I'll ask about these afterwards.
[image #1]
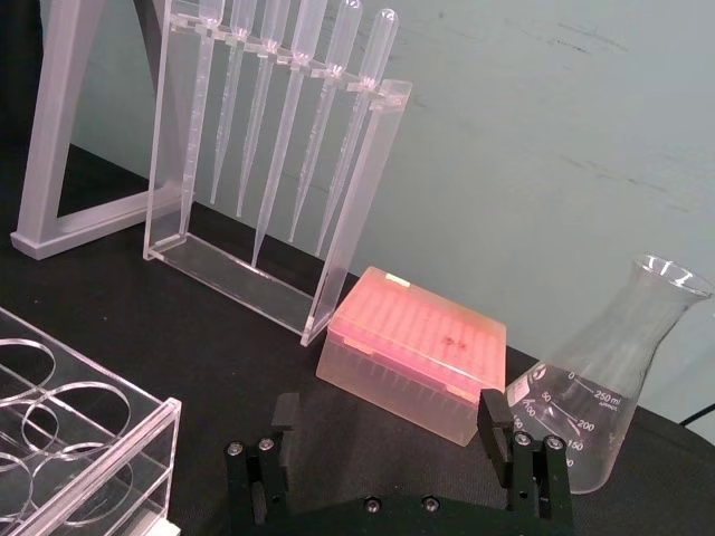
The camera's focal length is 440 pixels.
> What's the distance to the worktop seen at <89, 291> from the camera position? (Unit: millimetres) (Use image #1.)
About 306 mm.
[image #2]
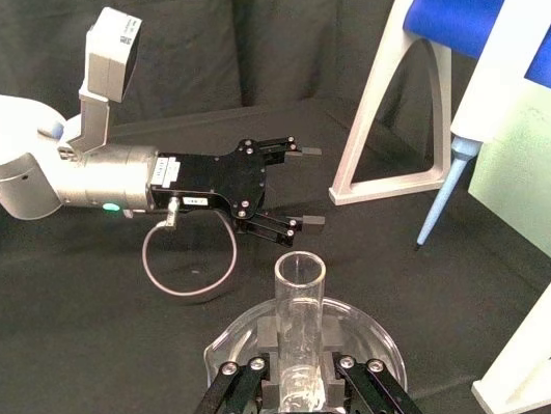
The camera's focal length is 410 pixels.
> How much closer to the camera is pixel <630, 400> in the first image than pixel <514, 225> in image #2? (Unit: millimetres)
597 mm.
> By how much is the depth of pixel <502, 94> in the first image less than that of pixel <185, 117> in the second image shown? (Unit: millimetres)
164 mm.
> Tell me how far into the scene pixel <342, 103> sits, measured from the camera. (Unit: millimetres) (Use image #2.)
About 795 mm.
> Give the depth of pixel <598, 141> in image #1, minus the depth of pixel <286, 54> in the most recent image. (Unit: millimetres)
-175 mm.
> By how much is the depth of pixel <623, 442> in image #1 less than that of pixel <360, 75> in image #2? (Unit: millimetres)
458 mm.
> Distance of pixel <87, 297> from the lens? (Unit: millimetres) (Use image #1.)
About 301 mm.
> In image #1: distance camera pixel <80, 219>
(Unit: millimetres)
About 351 mm.
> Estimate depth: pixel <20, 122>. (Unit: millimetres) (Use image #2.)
About 331 mm.
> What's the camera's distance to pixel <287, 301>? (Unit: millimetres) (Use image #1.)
About 353 mm.
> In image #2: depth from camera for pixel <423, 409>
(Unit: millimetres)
About 313 mm.
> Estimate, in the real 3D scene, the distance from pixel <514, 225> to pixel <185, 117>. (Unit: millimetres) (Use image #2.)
About 704 mm.
